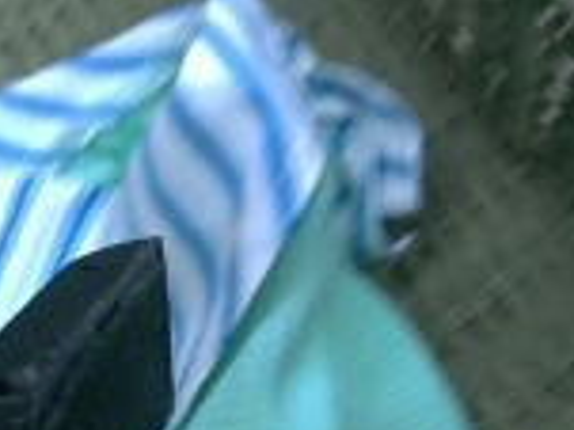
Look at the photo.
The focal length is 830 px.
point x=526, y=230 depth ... 0.208 meters.
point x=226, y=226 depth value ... 0.154 meters.
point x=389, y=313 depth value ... 0.170 meters.
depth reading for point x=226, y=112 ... 0.149 meters.
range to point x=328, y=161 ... 0.157 meters.
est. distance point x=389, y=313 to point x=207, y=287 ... 0.040 meters.
